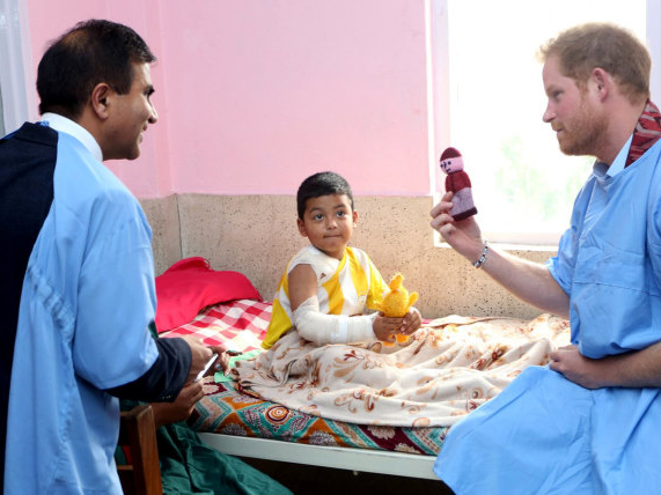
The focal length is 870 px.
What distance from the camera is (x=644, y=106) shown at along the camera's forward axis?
206 centimetres

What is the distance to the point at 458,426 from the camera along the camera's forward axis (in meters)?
2.16

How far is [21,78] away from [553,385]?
90.5 inches

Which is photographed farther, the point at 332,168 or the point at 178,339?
the point at 332,168

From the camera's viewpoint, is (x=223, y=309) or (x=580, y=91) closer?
(x=580, y=91)

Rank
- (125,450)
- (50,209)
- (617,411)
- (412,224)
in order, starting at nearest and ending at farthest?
1. (50,209)
2. (617,411)
3. (125,450)
4. (412,224)

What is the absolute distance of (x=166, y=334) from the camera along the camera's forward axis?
11.3 ft

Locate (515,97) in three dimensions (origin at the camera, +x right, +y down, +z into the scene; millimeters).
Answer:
(761, -616, 3564)

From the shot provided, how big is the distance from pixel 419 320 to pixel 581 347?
2.83 feet

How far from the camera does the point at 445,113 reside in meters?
3.64

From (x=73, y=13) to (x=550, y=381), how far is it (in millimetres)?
2500

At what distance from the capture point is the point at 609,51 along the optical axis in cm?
201

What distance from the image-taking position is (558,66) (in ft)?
6.82

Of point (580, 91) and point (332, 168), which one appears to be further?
point (332, 168)

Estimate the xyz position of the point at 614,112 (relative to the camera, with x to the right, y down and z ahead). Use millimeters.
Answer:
(667, -317, 2041)

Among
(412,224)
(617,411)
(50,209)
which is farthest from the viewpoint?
(412,224)

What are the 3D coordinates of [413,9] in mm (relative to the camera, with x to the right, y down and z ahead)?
(340, -972, 3545)

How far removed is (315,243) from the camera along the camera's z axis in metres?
3.09

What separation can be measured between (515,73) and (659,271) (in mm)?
1771

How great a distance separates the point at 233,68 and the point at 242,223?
2.33ft

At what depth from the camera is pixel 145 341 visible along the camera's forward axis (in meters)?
1.71

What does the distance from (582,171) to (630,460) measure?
1.82 m

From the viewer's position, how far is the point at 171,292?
371 centimetres
